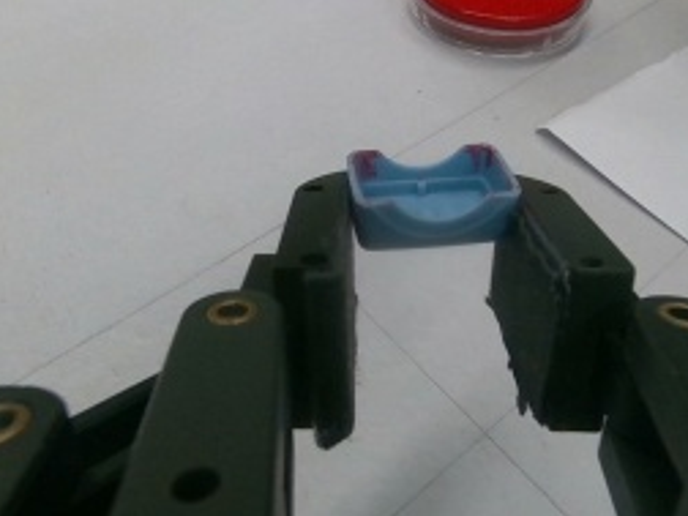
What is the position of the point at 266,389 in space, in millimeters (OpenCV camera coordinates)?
(-8, 14, 65)

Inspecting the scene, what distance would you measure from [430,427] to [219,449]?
100mm

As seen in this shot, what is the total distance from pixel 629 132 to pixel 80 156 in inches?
7.78

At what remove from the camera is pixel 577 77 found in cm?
23.5

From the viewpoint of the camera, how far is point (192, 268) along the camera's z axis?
182mm

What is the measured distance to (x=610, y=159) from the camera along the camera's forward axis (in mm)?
205

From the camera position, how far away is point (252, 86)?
0.776ft

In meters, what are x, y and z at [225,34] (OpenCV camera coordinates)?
(-0.050, -0.095, 0.259)

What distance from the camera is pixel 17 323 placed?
171 mm

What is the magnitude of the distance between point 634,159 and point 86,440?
7.77 inches

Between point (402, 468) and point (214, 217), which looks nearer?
point (402, 468)

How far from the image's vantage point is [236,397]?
0.064 meters

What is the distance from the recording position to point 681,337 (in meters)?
0.071

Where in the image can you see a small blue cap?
(432, 197)

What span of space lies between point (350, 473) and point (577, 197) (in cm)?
11.8

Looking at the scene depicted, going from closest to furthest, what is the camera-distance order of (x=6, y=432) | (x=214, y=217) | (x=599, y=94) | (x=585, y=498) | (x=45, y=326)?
(x=6, y=432) < (x=585, y=498) < (x=45, y=326) < (x=214, y=217) < (x=599, y=94)

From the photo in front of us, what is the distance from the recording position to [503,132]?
0.216 m

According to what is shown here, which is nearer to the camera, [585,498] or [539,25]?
[585,498]
